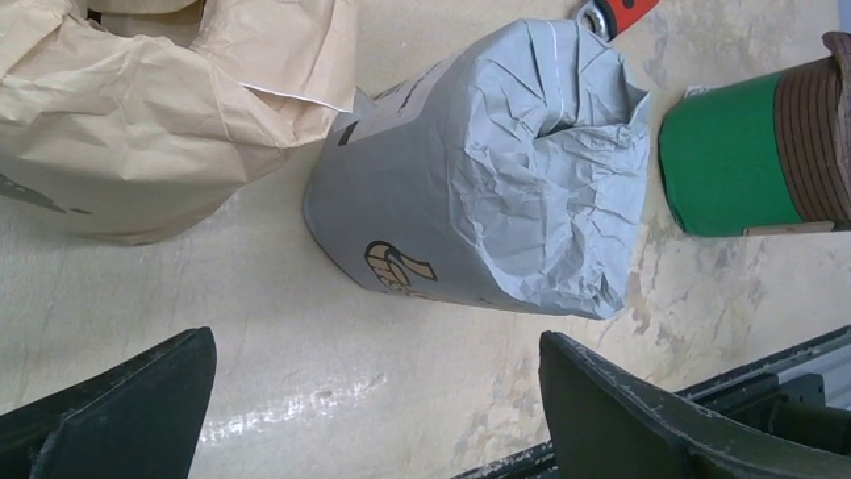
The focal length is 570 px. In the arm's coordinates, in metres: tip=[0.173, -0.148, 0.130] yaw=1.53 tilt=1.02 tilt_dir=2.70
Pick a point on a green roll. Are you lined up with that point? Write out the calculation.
Green roll: pixel (718, 151)
Where the gripper would land if lowered vertically: (234, 313)
Offset right in the image ≈ 0.324 m
Offset up in the image ≈ 0.108 m
Image right, in the arm's axes = (cos(yaw), sin(yaw)) = (cos(1.53), sin(1.53)) = (0.041, 0.999)
Image up, in the arm's axes = (-sin(yaw), cos(yaw)) = (-0.999, 0.041)
Move = offset right · image right + offset up · image up = 0.324 · (0.041, 0.999) + 0.108 · (-0.999, 0.041) = (-0.095, 0.328) m
New position = tip + move = (0.173, -0.148) + (-0.095, 0.328) = (0.078, 0.180) m
Length of the move = √((-0.095)² + 0.328²) = 0.341 m
Lined up (within 0.02 m)? 0.341 ≥ 0.02, so no
